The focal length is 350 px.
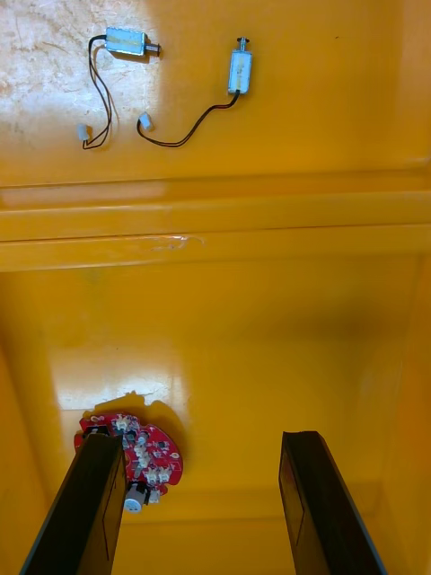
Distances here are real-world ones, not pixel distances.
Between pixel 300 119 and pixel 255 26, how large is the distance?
5.5 cm

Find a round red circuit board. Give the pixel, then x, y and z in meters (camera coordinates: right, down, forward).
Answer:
[145, 454], at (-0.049, 0.139, 0.277)

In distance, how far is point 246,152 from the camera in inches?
8.38

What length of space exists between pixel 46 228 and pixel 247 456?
24.5 cm

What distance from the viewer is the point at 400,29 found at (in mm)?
191

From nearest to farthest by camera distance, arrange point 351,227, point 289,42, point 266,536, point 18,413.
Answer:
point 351,227 → point 289,42 → point 18,413 → point 266,536

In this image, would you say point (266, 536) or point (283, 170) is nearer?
point (283, 170)

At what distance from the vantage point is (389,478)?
0.29 meters

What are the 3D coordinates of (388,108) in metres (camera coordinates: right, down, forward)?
(0.106, -0.100, 0.204)

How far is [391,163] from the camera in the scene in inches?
8.45

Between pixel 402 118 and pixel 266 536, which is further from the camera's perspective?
pixel 266 536

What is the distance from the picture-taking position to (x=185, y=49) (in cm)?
19.4

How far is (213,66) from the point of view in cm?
19.7

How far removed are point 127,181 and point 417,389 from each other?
25.0cm

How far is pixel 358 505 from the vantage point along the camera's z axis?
0.32 metres

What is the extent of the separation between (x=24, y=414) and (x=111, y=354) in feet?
0.31

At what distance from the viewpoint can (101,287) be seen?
0.24 metres

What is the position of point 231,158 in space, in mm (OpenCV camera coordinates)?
(15, -73, 214)
